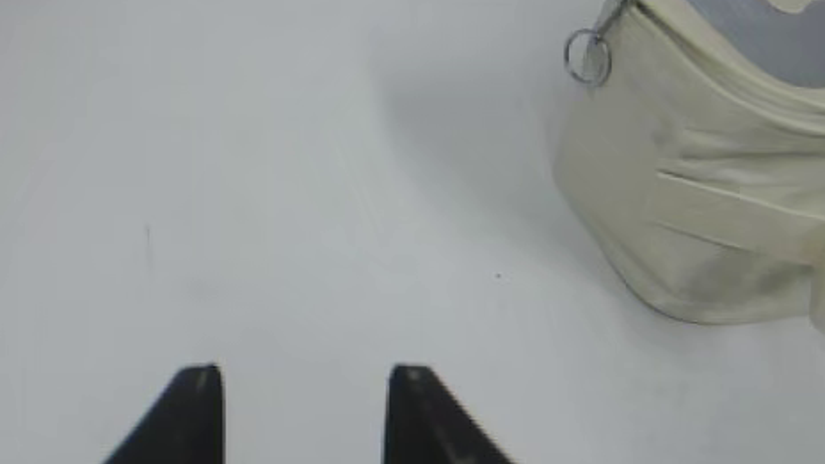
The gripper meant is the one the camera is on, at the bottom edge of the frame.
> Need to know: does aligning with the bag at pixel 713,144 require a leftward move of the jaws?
no
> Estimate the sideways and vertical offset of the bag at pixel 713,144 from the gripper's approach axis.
7.1 in right, then 1.7 in down
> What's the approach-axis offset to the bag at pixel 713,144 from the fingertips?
10.4 in
